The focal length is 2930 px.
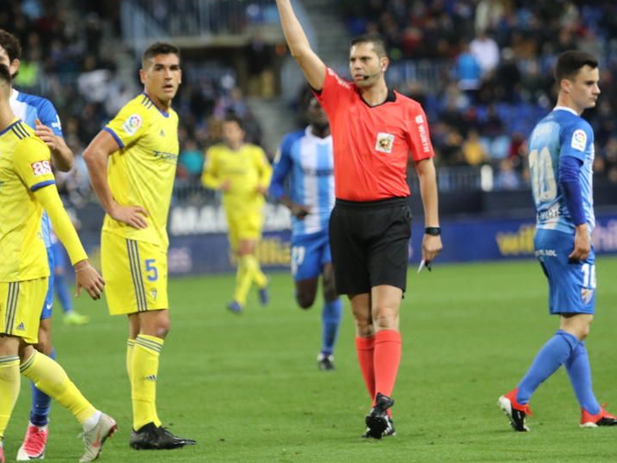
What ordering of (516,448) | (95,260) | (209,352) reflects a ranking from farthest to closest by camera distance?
(95,260) → (209,352) → (516,448)

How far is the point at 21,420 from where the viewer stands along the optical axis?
2115cm

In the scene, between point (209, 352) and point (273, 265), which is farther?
point (273, 265)

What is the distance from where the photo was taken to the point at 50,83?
61798 millimetres

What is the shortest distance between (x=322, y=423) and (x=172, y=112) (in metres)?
2.62

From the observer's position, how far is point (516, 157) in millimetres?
61649

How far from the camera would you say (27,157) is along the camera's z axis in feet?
52.9

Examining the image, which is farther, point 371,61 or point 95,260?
point 95,260

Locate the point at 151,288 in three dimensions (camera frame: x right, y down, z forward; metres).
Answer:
(-0.97, 0.35, 18.09)

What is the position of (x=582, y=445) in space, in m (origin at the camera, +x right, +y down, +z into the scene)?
(1.56, 1.21, 16.64)

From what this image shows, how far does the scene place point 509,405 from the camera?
18.1 metres

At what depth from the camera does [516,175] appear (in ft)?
200

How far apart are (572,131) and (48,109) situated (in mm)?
3272

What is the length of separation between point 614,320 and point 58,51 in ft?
107

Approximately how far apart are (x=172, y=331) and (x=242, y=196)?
683 cm

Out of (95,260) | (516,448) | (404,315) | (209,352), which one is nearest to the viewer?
(516,448)

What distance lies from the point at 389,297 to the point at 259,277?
21.7m

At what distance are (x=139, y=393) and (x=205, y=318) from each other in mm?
19631

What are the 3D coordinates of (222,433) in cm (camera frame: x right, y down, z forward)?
(-56, 132, 1926)

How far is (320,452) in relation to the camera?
17017 millimetres

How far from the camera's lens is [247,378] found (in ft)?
84.2

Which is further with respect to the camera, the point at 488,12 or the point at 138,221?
the point at 488,12

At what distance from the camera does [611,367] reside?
2520 centimetres
